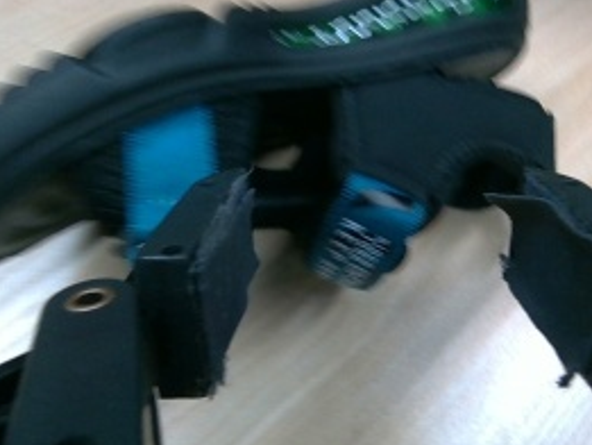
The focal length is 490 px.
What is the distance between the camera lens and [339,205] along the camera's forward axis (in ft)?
0.415

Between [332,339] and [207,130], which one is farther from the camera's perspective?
[332,339]

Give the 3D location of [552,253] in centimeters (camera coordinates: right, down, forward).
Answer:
(4.7, 0.6, 8.5)

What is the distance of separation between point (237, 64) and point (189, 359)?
68 mm

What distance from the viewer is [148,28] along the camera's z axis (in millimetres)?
117

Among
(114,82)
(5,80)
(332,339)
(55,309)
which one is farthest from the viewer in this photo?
(5,80)

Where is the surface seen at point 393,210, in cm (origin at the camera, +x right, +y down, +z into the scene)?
(2.5, -0.3, 12.4)

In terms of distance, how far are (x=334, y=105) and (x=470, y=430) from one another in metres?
0.111

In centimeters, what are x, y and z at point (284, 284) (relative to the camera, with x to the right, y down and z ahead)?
(-0.3, 2.2, 17.4)

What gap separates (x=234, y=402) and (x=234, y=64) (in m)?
0.103

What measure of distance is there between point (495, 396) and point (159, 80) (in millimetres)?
139

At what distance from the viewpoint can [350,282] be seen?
142 mm

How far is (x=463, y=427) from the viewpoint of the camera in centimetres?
15.4

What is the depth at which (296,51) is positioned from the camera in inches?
4.75

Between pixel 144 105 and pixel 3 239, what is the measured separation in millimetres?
52

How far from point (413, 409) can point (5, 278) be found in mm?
143

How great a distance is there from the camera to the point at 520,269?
9.6 cm

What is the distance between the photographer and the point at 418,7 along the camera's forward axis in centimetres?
12.7

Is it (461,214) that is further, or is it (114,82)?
(461,214)

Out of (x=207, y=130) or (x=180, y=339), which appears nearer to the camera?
(x=180, y=339)

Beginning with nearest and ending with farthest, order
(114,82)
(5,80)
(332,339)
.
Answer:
(114,82) < (332,339) < (5,80)

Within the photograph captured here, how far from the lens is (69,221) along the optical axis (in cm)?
13.9

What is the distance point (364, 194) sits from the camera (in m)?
0.123
